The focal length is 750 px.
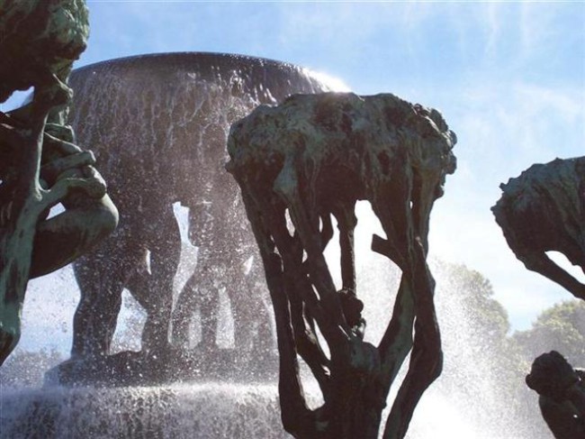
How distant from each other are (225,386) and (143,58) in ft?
14.5

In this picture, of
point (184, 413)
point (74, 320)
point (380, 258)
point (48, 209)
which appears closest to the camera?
point (48, 209)

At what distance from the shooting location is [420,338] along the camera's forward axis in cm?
404

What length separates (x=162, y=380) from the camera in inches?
319

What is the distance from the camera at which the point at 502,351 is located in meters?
26.6

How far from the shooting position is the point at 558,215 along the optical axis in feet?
15.2

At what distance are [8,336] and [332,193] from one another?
208cm

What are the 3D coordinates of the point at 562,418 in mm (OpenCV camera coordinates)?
(1501, 1107, 4156)

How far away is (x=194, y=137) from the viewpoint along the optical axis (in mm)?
9727

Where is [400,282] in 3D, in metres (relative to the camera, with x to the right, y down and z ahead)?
(0.61, 0.35, 4.17)

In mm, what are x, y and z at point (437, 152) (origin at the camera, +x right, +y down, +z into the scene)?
(827, -379, 4246)

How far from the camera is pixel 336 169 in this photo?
4152 millimetres

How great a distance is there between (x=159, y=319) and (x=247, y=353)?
4.14 feet

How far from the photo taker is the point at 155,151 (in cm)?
962

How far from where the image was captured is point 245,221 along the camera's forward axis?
9.68 metres

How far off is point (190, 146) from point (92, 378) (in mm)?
3266

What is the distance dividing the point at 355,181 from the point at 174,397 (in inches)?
150

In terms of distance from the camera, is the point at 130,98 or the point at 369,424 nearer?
the point at 369,424

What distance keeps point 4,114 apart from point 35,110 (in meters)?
0.18

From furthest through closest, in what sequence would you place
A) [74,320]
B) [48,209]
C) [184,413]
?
[74,320] → [184,413] → [48,209]

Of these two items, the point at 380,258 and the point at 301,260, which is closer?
the point at 301,260

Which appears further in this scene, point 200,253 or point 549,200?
point 200,253

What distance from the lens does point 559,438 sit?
4.22 m
